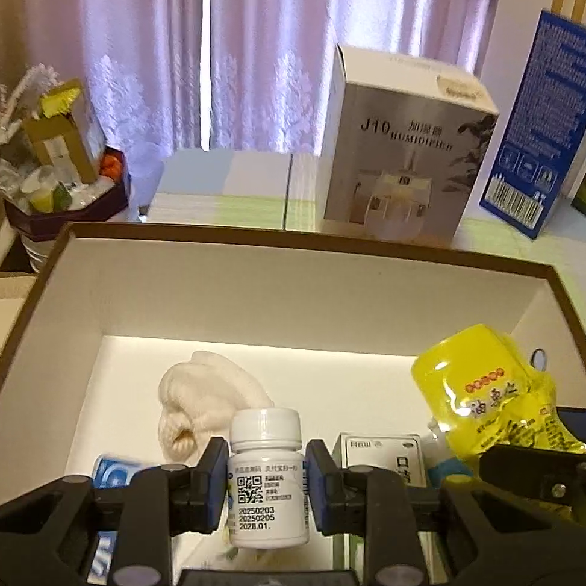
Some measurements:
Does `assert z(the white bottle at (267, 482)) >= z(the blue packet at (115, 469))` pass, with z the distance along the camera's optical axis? no
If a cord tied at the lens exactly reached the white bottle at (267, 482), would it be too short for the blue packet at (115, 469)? yes
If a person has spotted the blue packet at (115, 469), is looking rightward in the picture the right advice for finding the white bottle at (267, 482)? yes
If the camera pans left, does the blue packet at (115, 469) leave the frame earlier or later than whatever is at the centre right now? later
